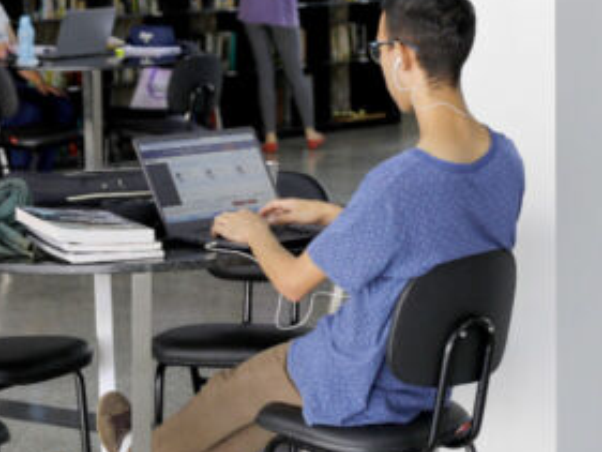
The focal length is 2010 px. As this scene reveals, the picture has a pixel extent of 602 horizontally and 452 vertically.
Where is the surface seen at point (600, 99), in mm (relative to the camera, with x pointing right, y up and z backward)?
(745, 314, -4954)

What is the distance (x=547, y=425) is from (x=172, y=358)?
0.91m

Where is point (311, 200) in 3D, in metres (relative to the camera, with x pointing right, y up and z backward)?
(0.03, 0.06, -4.82)

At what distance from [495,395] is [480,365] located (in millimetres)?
764

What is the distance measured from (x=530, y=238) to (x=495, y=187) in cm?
64

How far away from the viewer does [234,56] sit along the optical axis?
1374 centimetres

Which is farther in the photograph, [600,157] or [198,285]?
[198,285]

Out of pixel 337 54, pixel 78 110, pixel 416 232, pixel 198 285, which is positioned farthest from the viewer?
pixel 337 54

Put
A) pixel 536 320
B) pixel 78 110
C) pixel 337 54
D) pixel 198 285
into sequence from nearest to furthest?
1. pixel 536 320
2. pixel 198 285
3. pixel 78 110
4. pixel 337 54

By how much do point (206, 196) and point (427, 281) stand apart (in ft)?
2.60

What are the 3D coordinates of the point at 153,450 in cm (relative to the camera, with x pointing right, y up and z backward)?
(-34, -51, -466)

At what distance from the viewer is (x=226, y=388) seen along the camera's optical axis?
4.51m

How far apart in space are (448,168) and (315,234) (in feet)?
1.85

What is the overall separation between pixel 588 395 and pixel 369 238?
3.63 feet

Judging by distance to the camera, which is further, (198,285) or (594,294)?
(198,285)

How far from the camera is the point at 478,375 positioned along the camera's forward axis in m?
4.16

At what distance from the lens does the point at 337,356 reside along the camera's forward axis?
4.19 metres

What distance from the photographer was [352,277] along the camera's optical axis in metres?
4.09

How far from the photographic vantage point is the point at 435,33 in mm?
4254

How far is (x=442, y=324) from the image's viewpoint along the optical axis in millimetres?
4035

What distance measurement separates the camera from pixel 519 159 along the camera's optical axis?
4306mm

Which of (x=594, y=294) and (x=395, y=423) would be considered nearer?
(x=395, y=423)

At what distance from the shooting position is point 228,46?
1370 cm
